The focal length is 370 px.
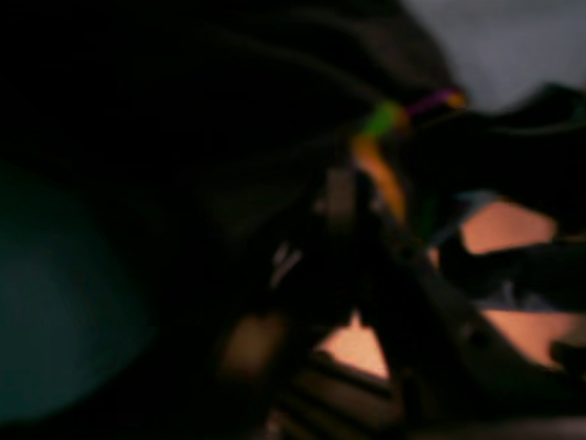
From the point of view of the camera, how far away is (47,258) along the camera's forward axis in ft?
0.469

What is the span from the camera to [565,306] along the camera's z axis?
852 mm

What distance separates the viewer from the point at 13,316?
137 millimetres

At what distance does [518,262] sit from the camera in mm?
961

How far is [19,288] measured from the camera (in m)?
0.139
